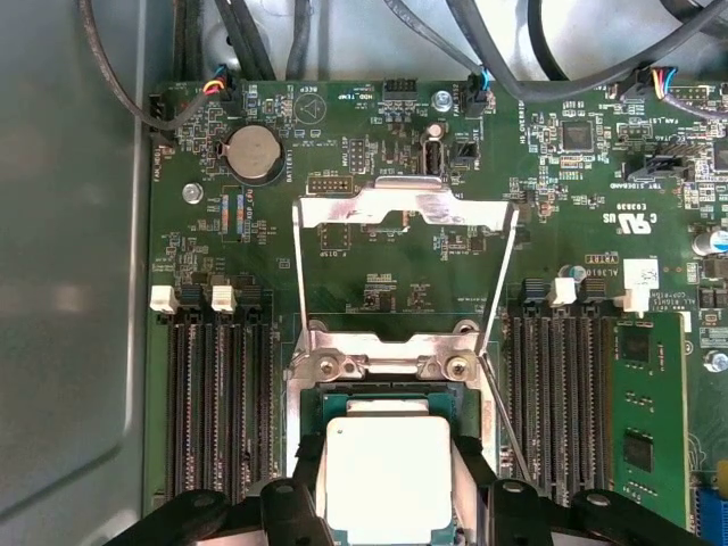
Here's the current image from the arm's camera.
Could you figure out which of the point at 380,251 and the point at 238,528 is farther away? the point at 380,251
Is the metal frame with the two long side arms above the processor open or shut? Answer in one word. Open
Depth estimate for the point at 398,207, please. roughly 0.122 meters
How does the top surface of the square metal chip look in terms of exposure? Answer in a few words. Overexposed, nearly pure white
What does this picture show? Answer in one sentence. A black gripper is holding a square processor over the socket area of a green computer motherboard, with memory slots on both sides and cables along the top.
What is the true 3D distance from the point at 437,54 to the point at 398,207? roughly 0.102 meters
